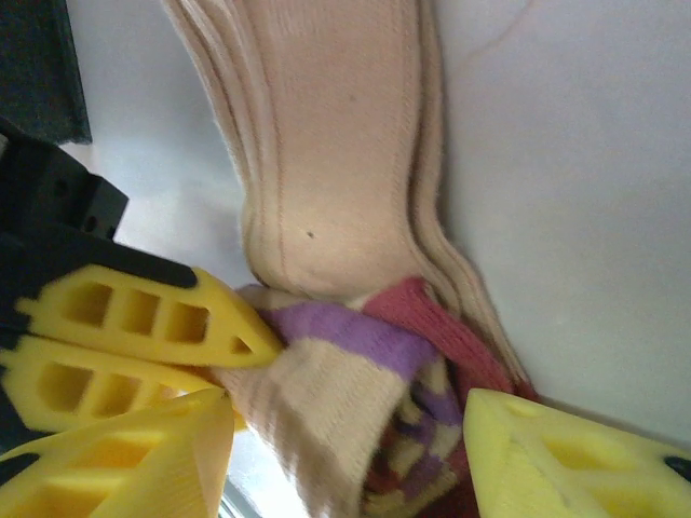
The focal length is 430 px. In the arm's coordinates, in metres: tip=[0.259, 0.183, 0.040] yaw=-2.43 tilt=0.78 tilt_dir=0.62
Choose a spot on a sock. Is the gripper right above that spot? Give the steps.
Sock: pixel (346, 140)
Where the gripper would land: (349, 410)
Offset right in the picture ≈ -0.024 m
Offset up in the picture ≈ 0.054 m
Picture right, in the arm's axes = (cos(yaw), sin(yaw)) = (cos(-2.43), sin(-2.43)) = (-0.757, -0.653)
Picture up, in the arm's axes = (-sin(yaw), cos(yaw)) = (0.653, -0.757)
Move = offset right × picture right + offset up × picture up = -0.024 × (-0.757, -0.653) + 0.054 × (0.653, -0.757) = (0.053, -0.025) m
Goal = tip + move = (0.259, 0.183) + (0.053, -0.025) = (0.312, 0.158) m
Distance to move = √(0.053² + (-0.025)²) = 0.059 m
Lined up (within 0.02 m)? 0.059 ≥ 0.02, so no
